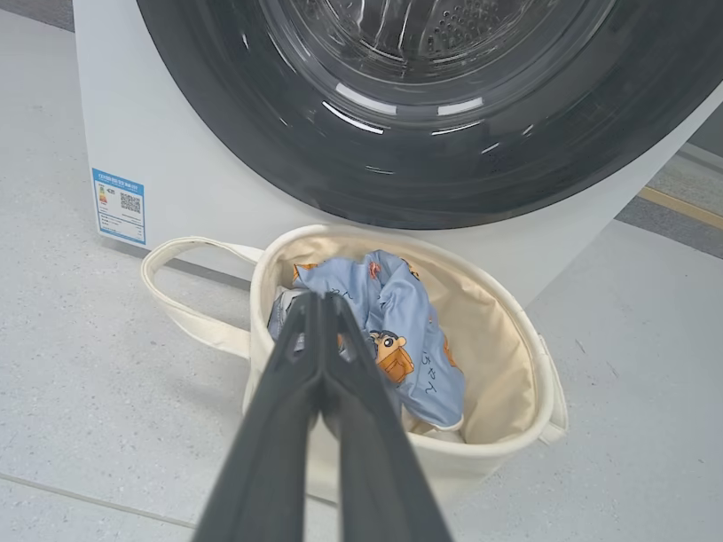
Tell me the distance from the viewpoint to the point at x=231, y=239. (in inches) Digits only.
23.6
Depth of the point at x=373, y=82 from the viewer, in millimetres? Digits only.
455
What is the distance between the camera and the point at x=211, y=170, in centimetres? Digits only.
53.0
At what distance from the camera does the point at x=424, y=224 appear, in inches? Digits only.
19.1
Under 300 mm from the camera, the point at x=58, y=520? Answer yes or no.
no
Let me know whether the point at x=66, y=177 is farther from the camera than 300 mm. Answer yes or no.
yes
